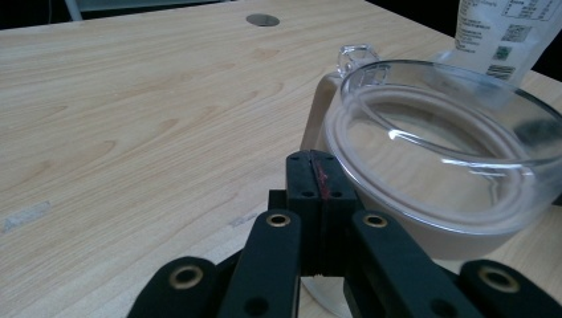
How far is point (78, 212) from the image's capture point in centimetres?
17.2

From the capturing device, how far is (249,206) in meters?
0.190

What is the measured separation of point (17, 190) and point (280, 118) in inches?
7.52

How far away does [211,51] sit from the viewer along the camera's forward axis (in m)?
0.333

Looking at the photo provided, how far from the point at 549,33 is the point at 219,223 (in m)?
0.331

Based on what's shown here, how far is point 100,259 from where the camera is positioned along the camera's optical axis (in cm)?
15.5

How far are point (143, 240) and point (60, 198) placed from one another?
2.51 inches

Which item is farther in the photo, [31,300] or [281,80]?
[281,80]

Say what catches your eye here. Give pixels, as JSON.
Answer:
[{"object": "jar", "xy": [430, 188]}]

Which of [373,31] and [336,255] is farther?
[373,31]

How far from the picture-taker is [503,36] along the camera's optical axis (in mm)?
266

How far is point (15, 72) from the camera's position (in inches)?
10.30

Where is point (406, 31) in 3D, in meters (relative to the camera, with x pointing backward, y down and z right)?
(-0.460, -0.206, 0.201)

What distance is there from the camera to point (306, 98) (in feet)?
0.944

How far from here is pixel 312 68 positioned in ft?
1.093

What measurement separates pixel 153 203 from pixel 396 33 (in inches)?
17.06

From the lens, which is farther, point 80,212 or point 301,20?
point 301,20

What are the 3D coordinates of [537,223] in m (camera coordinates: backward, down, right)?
(-0.208, 0.047, 0.187)
